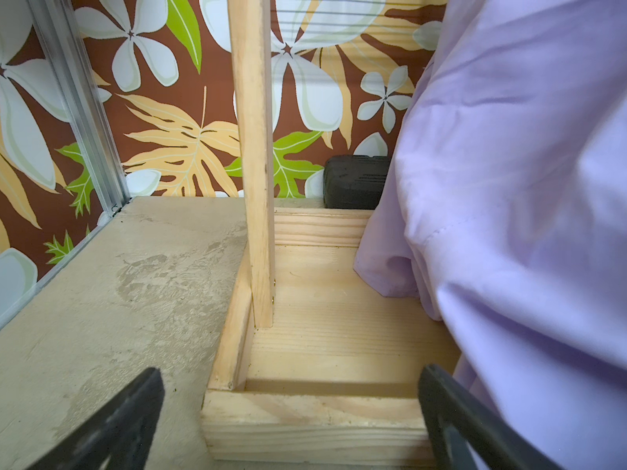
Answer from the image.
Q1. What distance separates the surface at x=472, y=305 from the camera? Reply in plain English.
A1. It's roughly 5.5 inches from the lens.

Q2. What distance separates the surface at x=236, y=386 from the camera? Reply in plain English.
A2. It's roughly 6.7 inches from the lens.

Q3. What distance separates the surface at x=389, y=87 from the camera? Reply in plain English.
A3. It's roughly 17.5 inches from the lens.

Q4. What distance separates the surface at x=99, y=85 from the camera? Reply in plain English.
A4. It's roughly 15.4 inches from the lens.

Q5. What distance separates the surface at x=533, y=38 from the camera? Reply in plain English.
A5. It's roughly 5.9 inches from the lens.

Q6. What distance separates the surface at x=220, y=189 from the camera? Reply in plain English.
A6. It's roughly 19.8 inches from the lens.

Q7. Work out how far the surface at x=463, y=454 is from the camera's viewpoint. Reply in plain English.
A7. About 3.3 inches from the camera.

